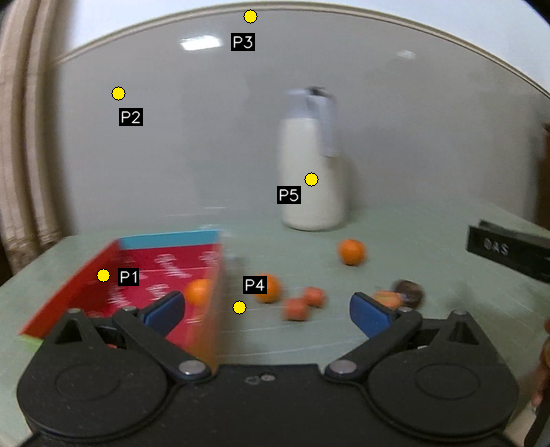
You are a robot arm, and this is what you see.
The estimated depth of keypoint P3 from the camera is 462 mm.
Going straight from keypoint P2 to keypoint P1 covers 489 mm.
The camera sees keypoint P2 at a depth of 498 mm.
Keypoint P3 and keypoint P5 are 452 mm apart.
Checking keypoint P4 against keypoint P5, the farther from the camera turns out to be keypoint P5.
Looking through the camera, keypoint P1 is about 283 mm away.
